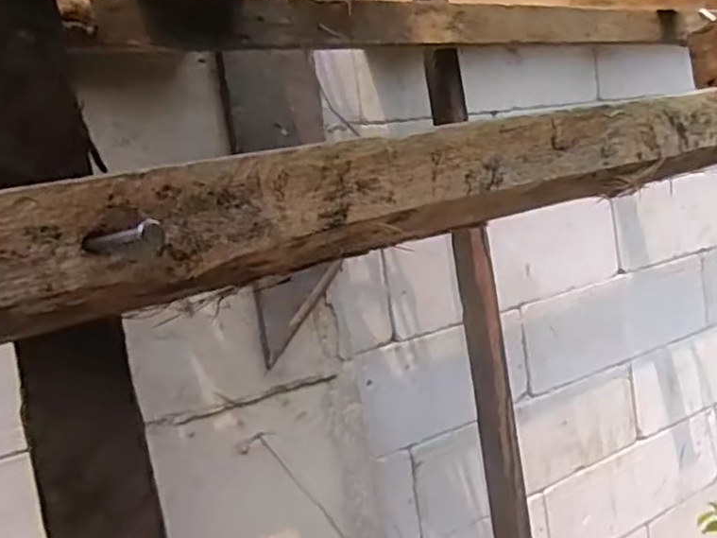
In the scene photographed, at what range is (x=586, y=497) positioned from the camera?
146.5 centimetres

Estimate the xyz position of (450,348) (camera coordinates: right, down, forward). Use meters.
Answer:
(0.183, 0.150, 1.305)

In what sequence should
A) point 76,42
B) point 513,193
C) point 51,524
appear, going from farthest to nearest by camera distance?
1. point 76,42
2. point 513,193
3. point 51,524

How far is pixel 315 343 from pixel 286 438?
0.523 feet

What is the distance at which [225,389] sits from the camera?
3.640 feet

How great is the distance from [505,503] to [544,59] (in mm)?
860

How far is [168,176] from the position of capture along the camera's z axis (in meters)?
0.268

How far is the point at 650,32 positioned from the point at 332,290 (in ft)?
2.411

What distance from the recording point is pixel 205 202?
27.6 centimetres

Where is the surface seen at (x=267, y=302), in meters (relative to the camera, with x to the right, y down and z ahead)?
(-0.136, 0.049, 1.111)

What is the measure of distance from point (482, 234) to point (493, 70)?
40.2cm

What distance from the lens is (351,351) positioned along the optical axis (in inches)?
48.03

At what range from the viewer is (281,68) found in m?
1.023

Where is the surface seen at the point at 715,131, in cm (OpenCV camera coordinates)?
(23.9, -9.1, 42.1)

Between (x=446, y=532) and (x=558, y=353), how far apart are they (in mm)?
424

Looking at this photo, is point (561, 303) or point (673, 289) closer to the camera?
point (561, 303)

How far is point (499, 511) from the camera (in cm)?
117.9

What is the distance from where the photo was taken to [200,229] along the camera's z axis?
276 millimetres

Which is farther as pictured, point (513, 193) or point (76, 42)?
point (76, 42)

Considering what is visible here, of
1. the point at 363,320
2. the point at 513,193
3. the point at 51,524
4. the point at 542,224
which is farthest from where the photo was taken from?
the point at 542,224

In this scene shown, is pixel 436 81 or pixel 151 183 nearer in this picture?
pixel 151 183

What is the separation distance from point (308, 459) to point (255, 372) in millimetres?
191

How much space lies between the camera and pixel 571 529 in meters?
1.446
